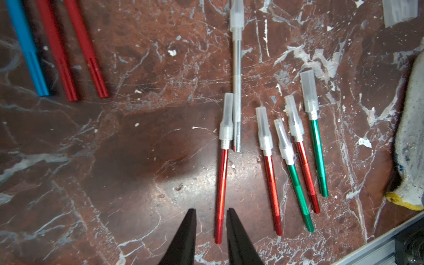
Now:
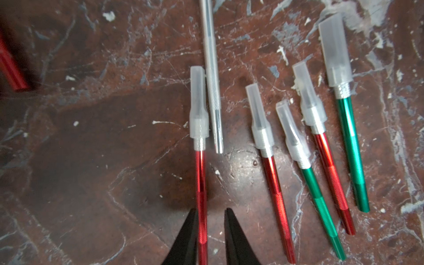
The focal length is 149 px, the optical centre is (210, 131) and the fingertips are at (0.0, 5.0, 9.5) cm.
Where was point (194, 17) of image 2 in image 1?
[227, 60]
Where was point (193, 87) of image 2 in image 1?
[225, 106]
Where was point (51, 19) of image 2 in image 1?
[131, 50]
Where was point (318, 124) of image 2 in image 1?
[298, 136]
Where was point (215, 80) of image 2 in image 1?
[239, 103]
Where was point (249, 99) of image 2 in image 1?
[257, 116]
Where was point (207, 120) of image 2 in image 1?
[232, 128]
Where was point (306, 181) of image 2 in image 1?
[290, 174]
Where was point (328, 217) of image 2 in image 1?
[303, 201]
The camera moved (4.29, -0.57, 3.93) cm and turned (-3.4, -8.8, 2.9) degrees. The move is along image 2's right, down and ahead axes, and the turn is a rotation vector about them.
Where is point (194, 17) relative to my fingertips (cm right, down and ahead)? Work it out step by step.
In image 1: (227, 60)
Lens distortion: small
Corrected for the turn = (227, 60) rotated by (3.4, 8.8, -2.9) degrees = (248, 45)
Parallax in x = 248 - 194 = 54 px
Pixels from centre = 248 - 210 = 38 px
Depth = (focal length * move right - pixels from centre * move ahead) / parallax = (149 * 4.29 - 38 * 3.93) / 54 = (639.21 - 149.34) / 54 = 489.87 / 54 = 9.1 cm
Right of the camera: about -1.0 cm
Down from the camera: about -6.5 cm
From the fingertips = (right, down, depth) - fingertips = (-1.0, -6.5, 9.1) - (0.0, 5.0, 9.5) = (-1.0, -11.5, -0.4) cm
Would closing now pinch that exact spot? no
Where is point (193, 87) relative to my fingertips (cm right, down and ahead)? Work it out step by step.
In image 1: (225, 106)
Lens distortion: small
Corrected for the turn = (225, 106) rotated by (3.4, 8.8, -2.9) degrees = (247, 95)
Parallax in x = 247 - 193 = 54 px
Pixels from centre = 247 - 210 = 37 px
Depth = (focal length * move right - pixels from centre * move ahead) / parallax = (149 * 4.29 - 37 * 3.93) / 54 = (639.21 - 145.41) / 54 = 493.8 / 54 = 9.1 cm
Right of the camera = (x - centre x) * depth / focal length = (193 - 210) * 9.1 / 149 = -1.0 cm
Down from the camera = (y - centre y) * depth / focal length = (87 - 131) * 9.1 / 149 = -2.7 cm
From the fingertips = (right, down, depth) - fingertips = (-1.0, -2.7, 9.1) - (0.0, 5.0, 9.5) = (-1.0, -7.7, -0.4) cm
Would closing now pinch that exact spot? no
